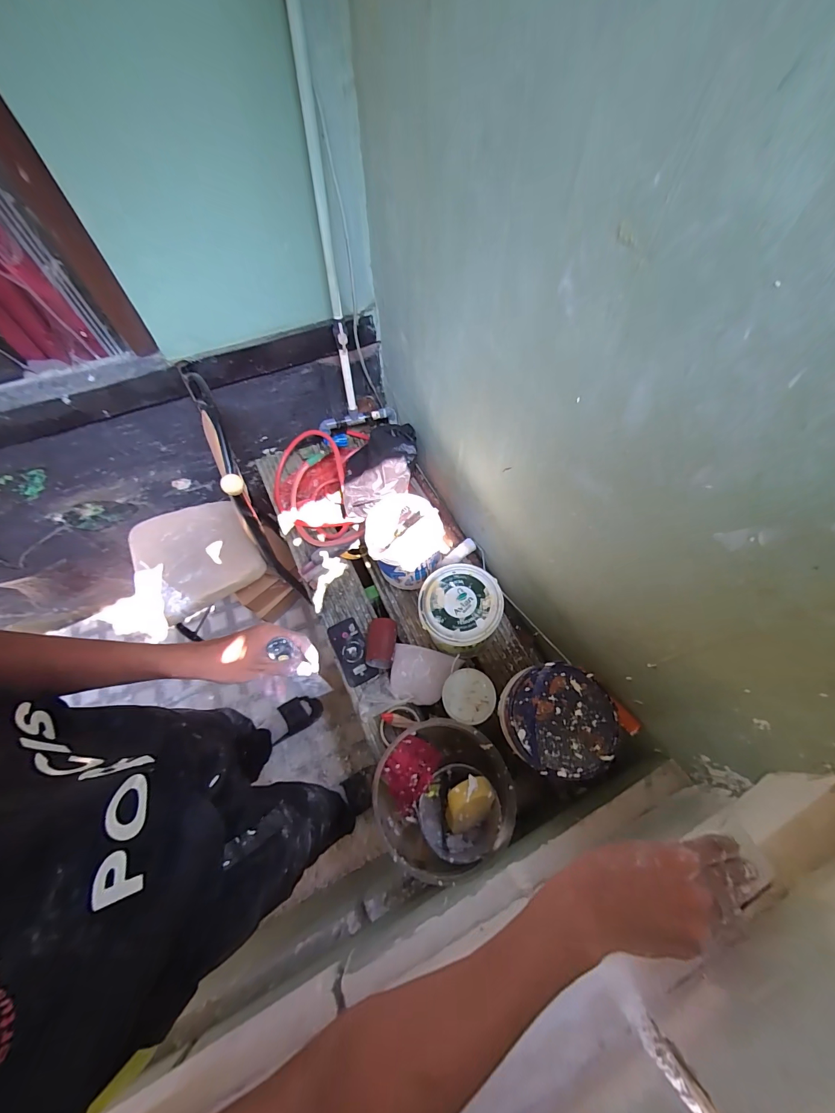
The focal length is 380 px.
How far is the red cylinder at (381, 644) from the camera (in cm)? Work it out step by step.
Opposite edges: (386, 617), (376, 668)
Real size ≈ 13.1 cm
Apparent size = √((386 - 376)² + (668 - 617)²) = 52 px
Depth = focal length · real size / apparent size = 380 · 13.1 / 52 = 95.7 cm
